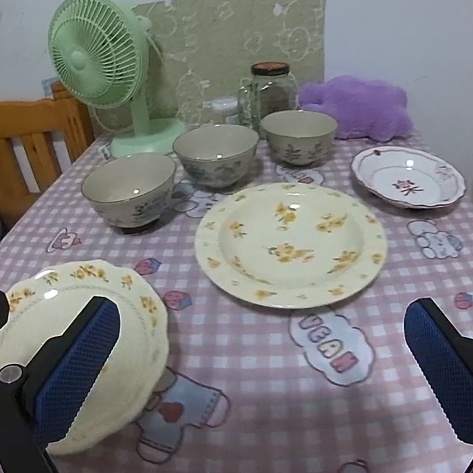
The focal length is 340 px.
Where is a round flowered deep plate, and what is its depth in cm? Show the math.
Location: (292, 243)
Opposite edges: (195, 239), (387, 252)
Size in pixels = sqrt((387 - 195)**2 + (252 - 239)**2) = 192 px
Real size ~ 20.1 cm
Depth = focal length * real size / size in pixels = 340 * 20.1 / 192 = 35.6 cm
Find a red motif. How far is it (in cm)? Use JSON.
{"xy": [409, 188], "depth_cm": 48.0}
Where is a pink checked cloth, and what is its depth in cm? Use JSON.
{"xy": [264, 405], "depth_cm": 23.7}
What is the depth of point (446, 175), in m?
0.473
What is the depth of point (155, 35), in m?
0.640
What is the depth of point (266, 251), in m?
0.381
